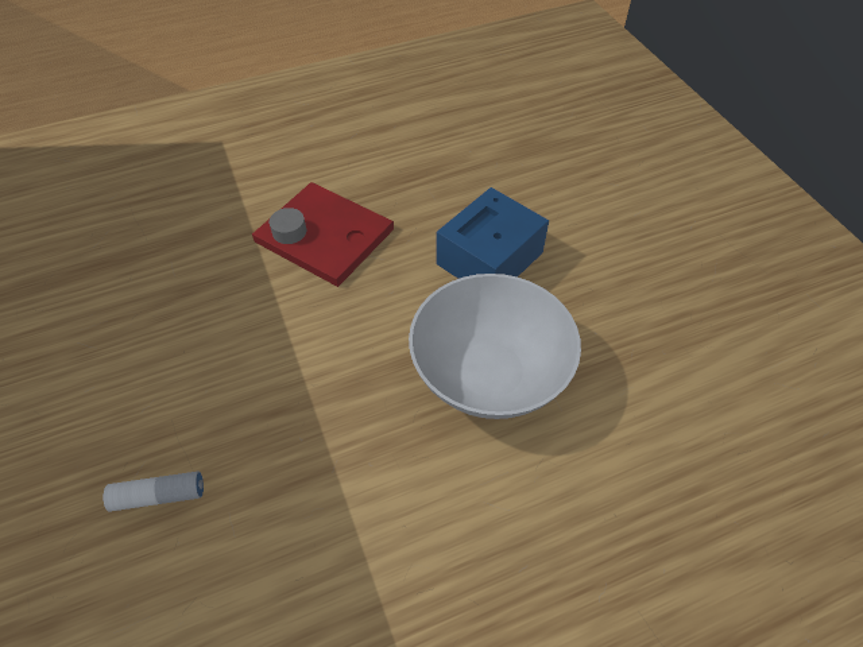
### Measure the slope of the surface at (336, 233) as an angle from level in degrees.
0

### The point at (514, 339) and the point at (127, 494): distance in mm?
347

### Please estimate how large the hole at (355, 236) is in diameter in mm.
19

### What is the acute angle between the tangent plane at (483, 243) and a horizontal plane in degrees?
0

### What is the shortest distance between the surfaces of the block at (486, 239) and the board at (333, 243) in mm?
65

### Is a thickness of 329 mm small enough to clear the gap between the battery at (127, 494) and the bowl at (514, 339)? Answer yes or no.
no

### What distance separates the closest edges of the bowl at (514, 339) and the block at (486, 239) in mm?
10

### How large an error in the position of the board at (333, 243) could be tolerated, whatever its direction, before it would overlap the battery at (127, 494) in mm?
220

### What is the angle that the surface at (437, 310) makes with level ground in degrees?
66

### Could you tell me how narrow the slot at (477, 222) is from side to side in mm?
16

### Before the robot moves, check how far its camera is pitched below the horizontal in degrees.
54

